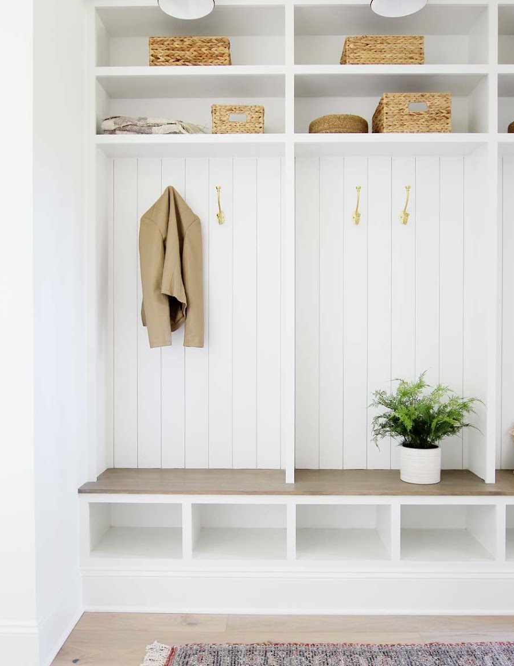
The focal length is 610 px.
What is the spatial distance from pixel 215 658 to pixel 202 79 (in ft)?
7.64

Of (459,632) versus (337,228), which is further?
(337,228)

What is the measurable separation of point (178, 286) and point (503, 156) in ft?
5.40

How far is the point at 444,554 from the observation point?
2612 millimetres

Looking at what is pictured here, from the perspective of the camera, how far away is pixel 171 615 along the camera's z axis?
8.28 ft

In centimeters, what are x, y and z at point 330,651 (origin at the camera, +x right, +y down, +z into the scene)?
(26, 115, 223)

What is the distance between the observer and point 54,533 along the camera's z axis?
2273 mm

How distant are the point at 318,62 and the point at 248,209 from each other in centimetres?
79

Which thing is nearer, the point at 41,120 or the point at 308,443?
the point at 41,120

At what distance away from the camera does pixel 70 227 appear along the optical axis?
245cm

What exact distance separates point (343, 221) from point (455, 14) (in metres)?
1.03

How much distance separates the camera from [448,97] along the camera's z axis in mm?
2627

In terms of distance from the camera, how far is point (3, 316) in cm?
208

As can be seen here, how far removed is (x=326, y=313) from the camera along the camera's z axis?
2.93m

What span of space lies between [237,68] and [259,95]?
0.35 m

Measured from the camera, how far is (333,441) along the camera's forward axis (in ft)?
9.65

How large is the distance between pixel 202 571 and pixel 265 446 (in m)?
0.64

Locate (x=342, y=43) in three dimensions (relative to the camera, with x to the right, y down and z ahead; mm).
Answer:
(416, -1401, 2921)

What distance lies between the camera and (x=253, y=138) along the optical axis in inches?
103

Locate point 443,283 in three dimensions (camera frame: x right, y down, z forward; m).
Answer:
(0.89, -0.24, 2.90)
